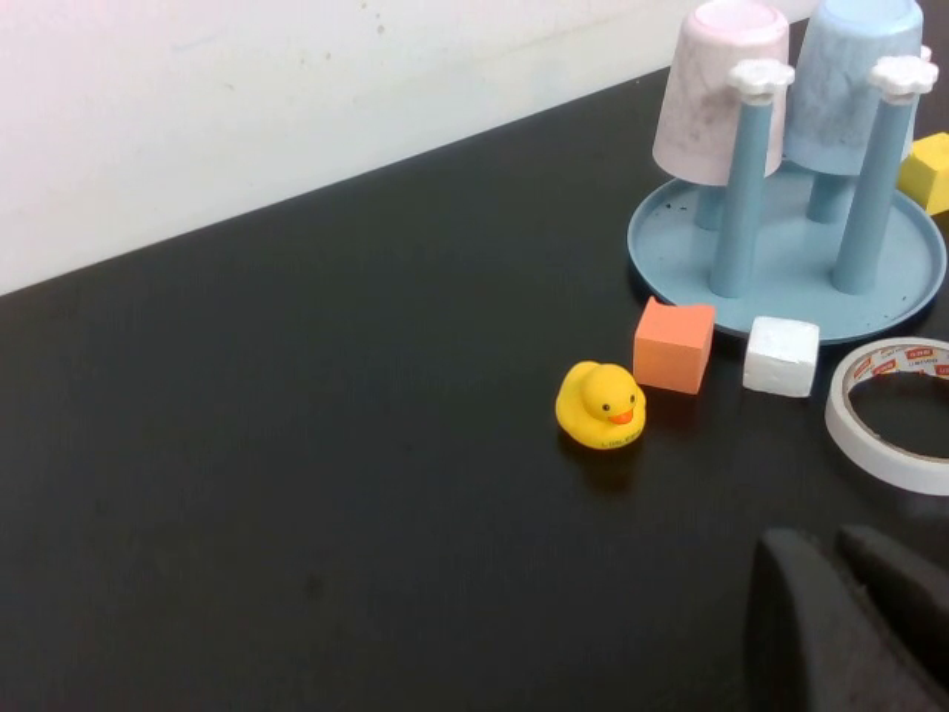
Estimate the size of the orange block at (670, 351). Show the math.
Physical span ≈ 4.6 cm
Edges: (666, 389), (677, 306)
Span in the image = √((677 − 666)² + (389 − 306)²) = 84 px
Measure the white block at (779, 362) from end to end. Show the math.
Physical span ≈ 4.2 cm
Edges: (774, 394), (788, 319)
Span in the image = √((788 − 774)² + (394 − 319)²) = 76 px
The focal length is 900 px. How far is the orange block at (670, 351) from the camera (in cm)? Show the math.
Distance from the camera = focal length × physical span / span in the image = 900 × 4.6 / 84 = 49.3 cm
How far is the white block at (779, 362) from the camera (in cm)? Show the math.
Distance from the camera = focal length × physical span / span in the image = 900 × 4.2 / 76 = 49.7 cm
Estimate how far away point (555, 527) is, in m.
0.433
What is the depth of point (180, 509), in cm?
45.5
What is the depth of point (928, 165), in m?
0.595
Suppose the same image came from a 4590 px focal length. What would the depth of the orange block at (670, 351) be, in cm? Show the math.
Distance from the camera = focal length × physical span / span in the image = 4590 × 4.6 / 84 = 251.4 cm
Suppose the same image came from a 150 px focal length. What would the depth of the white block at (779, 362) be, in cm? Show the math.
Distance from the camera = focal length × physical span / span in the image = 150 × 4.2 / 76 = 8.3 cm
